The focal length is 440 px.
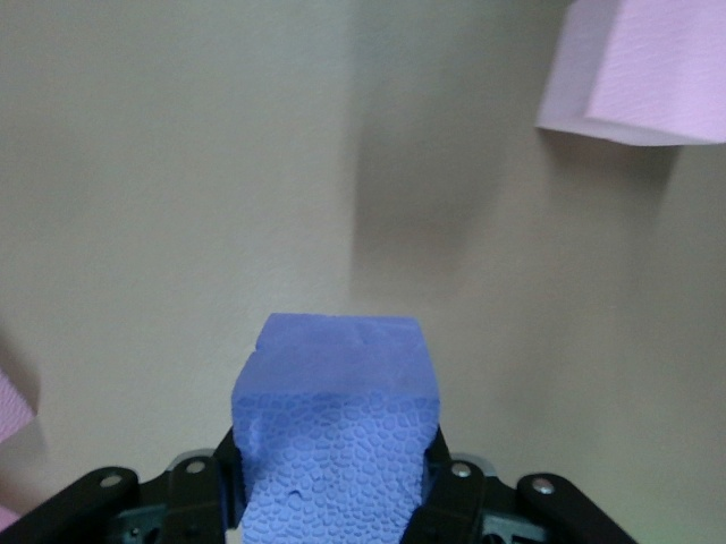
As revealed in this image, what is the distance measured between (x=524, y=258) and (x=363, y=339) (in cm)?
14.9

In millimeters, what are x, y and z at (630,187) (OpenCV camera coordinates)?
(148, -50, 245)

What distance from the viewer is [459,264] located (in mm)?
262

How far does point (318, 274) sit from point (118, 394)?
0.544 feet

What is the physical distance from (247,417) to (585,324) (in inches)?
8.83

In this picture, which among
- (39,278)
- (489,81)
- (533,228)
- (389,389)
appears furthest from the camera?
(39,278)

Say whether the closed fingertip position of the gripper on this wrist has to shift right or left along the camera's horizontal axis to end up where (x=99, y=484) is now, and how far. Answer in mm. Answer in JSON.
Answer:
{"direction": "left", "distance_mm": 53}

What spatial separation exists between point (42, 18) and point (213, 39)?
92 mm

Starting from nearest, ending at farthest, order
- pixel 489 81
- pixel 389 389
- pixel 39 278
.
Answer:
pixel 389 389
pixel 489 81
pixel 39 278

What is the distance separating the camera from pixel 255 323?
27.9 centimetres

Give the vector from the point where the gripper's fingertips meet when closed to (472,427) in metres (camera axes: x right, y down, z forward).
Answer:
(0.081, 0.039, 0.129)

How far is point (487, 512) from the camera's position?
0.10 meters

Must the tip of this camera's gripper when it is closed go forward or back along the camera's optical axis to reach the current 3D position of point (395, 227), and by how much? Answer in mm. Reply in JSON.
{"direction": "forward", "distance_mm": 93}

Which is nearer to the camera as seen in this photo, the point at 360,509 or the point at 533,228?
the point at 360,509

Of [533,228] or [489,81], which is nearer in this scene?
[489,81]

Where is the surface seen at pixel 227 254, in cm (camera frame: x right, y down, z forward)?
(-8.5, -1.3, 26.7)

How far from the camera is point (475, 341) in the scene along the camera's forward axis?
0.905 ft

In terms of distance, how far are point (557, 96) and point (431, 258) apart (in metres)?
0.11

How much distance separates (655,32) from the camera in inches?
6.68

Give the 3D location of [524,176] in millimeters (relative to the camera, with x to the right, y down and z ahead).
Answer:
(89, -56, 246)

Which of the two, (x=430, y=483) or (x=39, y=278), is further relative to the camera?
(x=39, y=278)

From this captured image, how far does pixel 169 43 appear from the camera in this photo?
0.23 meters

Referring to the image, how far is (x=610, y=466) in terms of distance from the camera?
0.30m

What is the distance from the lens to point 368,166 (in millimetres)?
248

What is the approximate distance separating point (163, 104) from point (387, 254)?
5.97 inches

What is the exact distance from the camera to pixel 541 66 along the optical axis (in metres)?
0.23

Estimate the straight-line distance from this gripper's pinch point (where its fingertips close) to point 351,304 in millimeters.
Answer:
117
